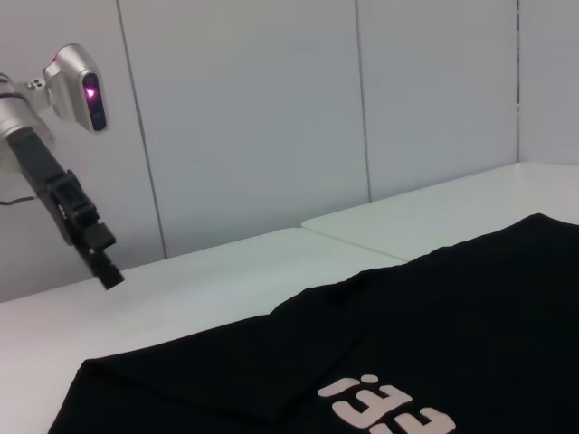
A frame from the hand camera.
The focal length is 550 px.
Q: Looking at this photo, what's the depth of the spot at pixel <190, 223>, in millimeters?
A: 913mm
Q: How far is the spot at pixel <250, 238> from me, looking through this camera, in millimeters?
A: 907mm
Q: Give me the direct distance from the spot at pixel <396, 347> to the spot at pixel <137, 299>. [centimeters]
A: 34.9cm
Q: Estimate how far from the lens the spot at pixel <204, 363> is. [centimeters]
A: 49.7cm
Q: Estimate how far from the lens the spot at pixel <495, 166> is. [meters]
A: 1.196m
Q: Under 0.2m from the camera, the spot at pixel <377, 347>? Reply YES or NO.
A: NO
